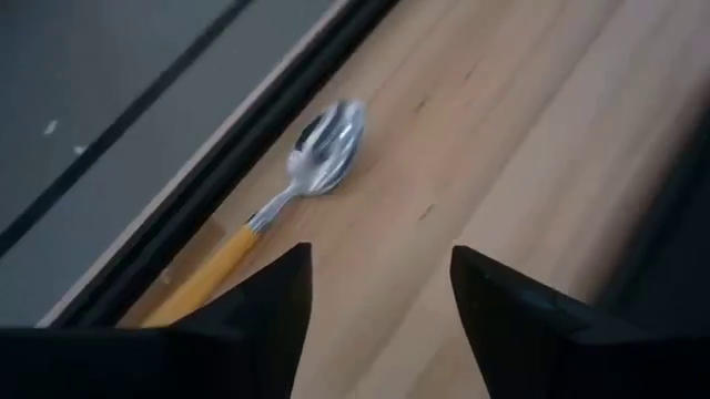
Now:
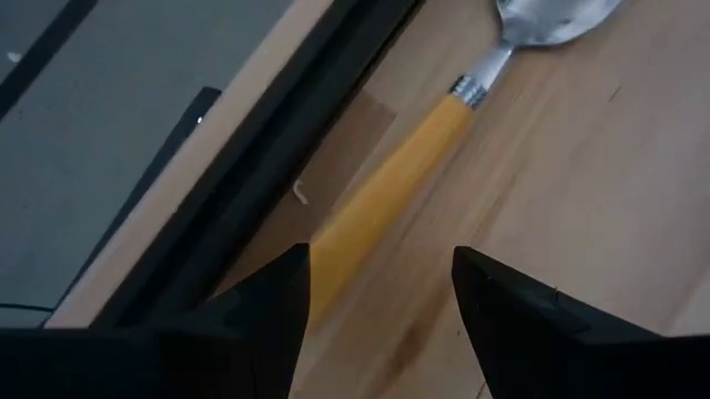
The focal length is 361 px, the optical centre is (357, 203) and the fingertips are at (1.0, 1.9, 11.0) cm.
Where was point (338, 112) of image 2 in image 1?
[193, 228]
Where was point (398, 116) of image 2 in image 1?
[226, 234]
